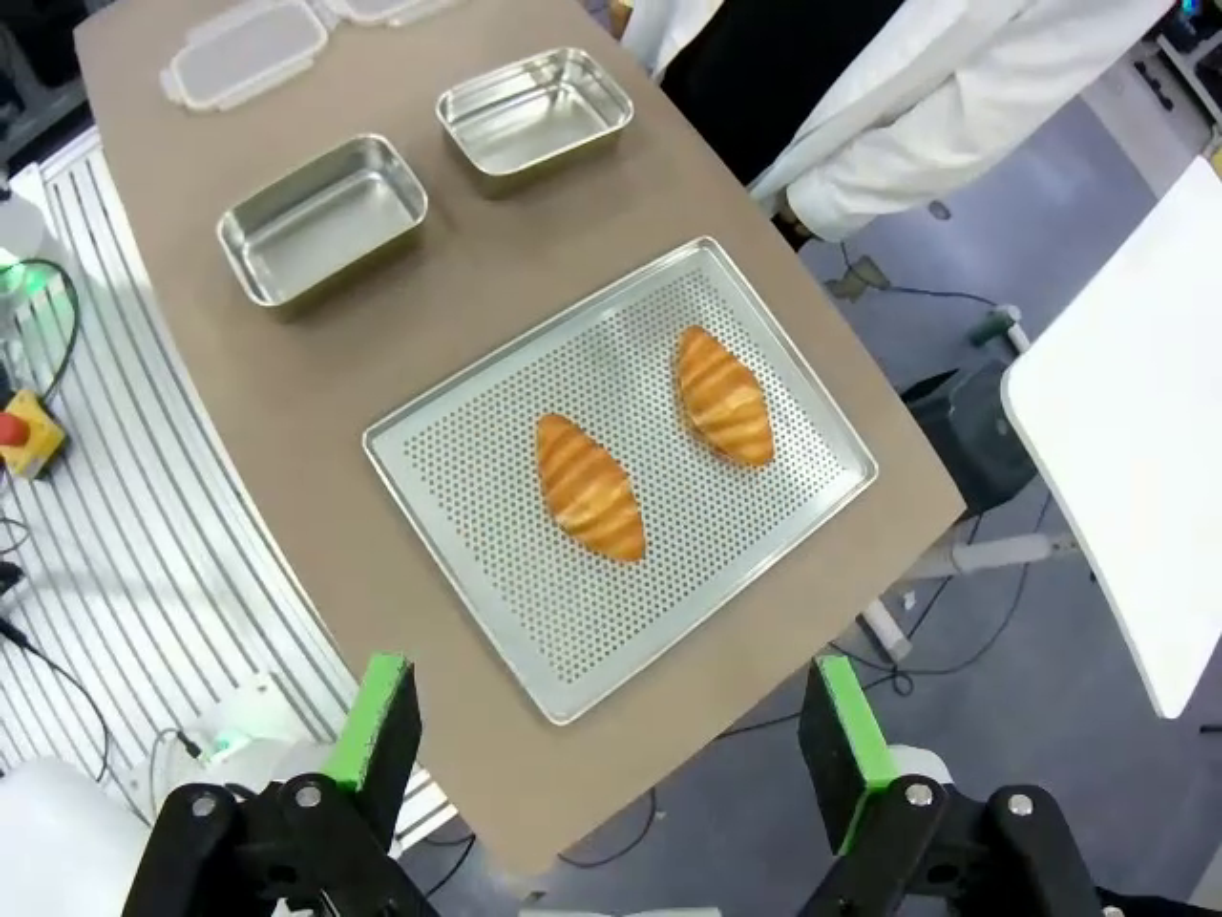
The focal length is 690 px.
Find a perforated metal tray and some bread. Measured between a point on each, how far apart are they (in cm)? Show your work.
Perforated metal tray: at (575, 619), depth: about 59.5 cm
Bread: at (587, 488), depth: about 57.3 cm
Difference across the image: about 11.6 cm
Depth difference = 59.5 - 57.3 = 2.2 cm
Distance = sqrt(difference across the image^2 + depth difference^2) = sqrt(11.6^2 + 2.2^2) = 11.8 cm
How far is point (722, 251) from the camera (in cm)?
68.4
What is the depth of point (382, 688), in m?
0.116
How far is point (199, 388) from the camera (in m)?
0.566
